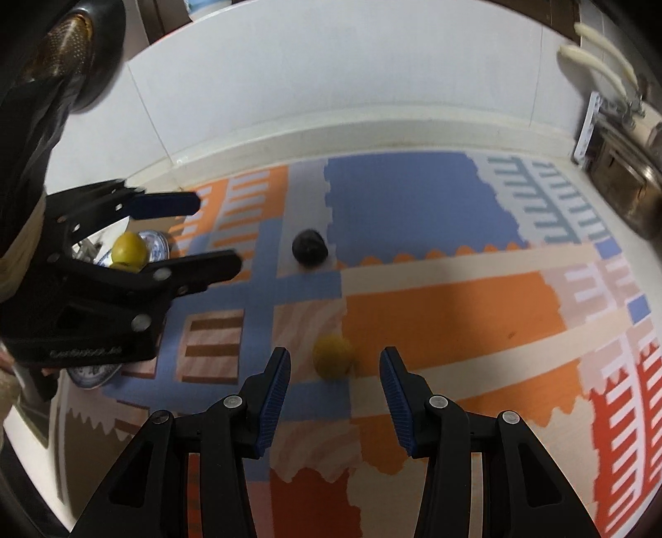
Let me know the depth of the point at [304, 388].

Approx. 6.1 inches

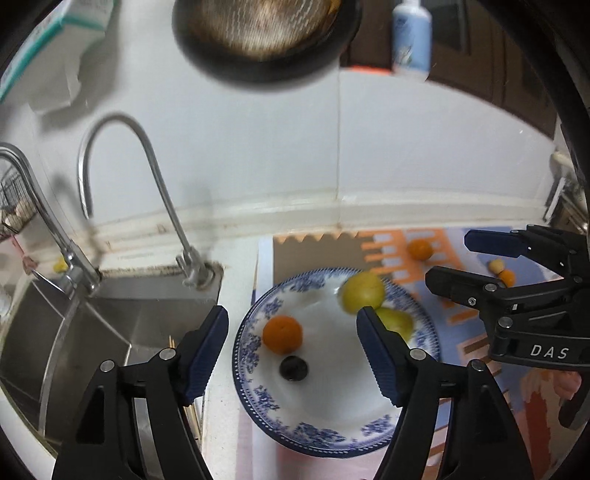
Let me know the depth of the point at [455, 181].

Approx. 12.9 inches

